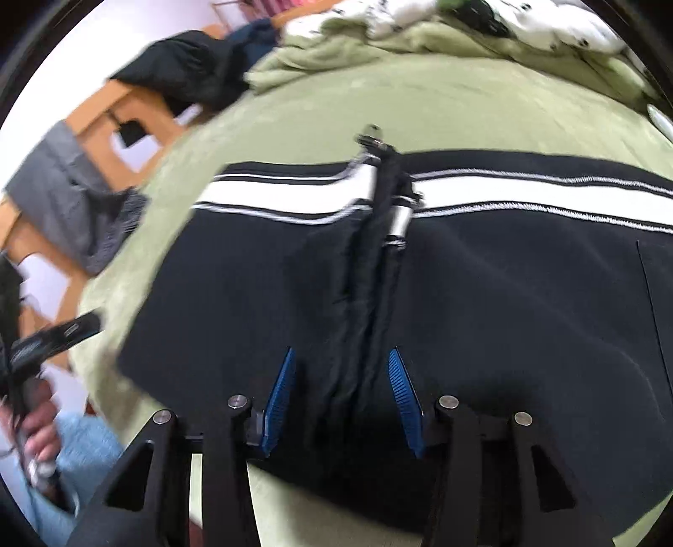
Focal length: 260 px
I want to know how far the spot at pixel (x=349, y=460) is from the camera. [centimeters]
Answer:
around 9.7 cm
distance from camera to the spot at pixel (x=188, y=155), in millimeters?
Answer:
around 536 mm
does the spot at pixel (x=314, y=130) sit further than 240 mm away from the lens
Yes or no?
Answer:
yes
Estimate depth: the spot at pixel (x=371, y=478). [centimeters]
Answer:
around 9.3 cm
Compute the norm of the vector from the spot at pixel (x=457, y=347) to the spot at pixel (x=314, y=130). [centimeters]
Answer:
around 34.2 cm
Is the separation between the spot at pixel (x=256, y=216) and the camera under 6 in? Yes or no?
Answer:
no
